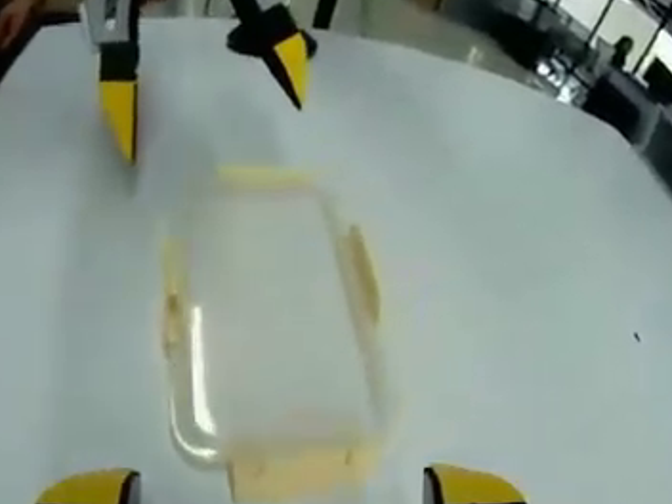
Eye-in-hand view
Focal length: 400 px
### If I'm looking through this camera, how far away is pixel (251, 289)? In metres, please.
approximately 0.218 metres

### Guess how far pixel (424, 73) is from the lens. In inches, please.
approximately 20.4 inches

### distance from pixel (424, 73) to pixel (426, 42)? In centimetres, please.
approximately 297.0 centimetres

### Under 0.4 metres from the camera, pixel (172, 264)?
yes

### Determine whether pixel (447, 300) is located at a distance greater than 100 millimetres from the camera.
yes

